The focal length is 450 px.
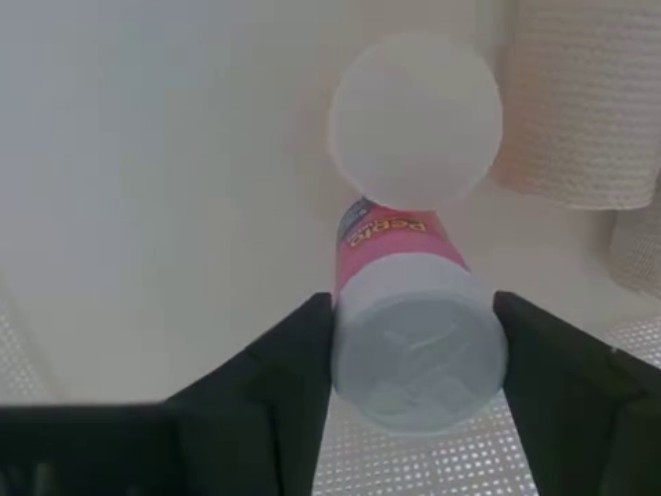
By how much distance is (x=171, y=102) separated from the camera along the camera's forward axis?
159mm

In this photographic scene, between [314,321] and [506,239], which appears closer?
[314,321]

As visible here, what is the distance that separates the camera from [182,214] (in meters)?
0.17

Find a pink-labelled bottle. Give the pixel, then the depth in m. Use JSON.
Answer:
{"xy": [412, 324], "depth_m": 0.079}

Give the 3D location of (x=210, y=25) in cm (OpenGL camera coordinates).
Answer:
(-4.0, 7.4, -15.0)

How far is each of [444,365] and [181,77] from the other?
131 millimetres

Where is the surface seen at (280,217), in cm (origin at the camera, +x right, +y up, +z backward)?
(-1.9, 1.2, -17.3)

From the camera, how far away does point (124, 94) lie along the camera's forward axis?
0.16m

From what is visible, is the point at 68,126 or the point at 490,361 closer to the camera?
the point at 490,361

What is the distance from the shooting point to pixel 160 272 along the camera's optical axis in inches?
7.24

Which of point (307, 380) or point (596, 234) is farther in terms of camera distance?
point (596, 234)

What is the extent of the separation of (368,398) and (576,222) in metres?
0.13

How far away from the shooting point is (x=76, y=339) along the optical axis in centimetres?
20.0

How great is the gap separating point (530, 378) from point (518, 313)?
15 millimetres

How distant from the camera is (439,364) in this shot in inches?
3.23

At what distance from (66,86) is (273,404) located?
5.76 inches

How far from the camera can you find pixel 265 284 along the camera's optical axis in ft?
0.61

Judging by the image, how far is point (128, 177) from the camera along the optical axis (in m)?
0.17
